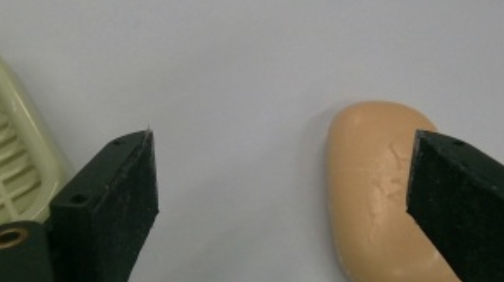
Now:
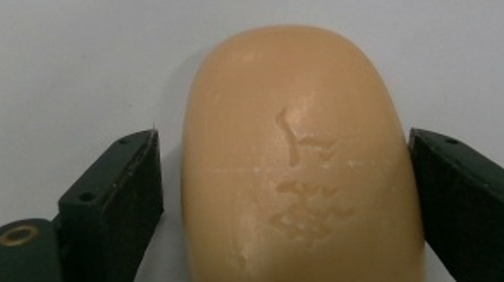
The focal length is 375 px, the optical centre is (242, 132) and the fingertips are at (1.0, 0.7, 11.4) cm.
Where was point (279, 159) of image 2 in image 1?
[391, 166]
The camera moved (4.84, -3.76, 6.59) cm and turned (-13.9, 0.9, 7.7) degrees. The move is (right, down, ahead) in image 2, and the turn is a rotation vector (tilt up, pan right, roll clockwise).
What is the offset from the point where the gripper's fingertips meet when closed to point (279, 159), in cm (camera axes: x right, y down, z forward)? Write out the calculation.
Match in image 1: (391, 166)
Lens distortion: small
Corrected for the turn = (391, 166) rotated by (13.9, -0.9, -7.7) degrees = (383, 55)
Disparity in x = 383 − 279 = 104 px
Pixels from centre = 383 − 242 = 141 px
Depth = (focal length × move right − pixels from centre × move ahead) / disparity = (375 × 4.84 − 141 × 6.59) / 104 = (1815 − 929.19) / 104 = 885.81 / 104 = 8.5 cm
Right of the camera = (x − centre x) × depth / focal length = (279 − 242) × 8.5 / 375 = 0.8 cm
Down from the camera = (y − centre y) × depth / focal length = (159 − 132) × 8.5 / 375 = 0.6 cm
From the fingertips = (right, down, depth) − fingertips = (0.8, 0.6, 8.5) − (1.0, 0.7, 11.4) = (-0.2, -0.1, -2.9) cm
Between the fingers? maybe
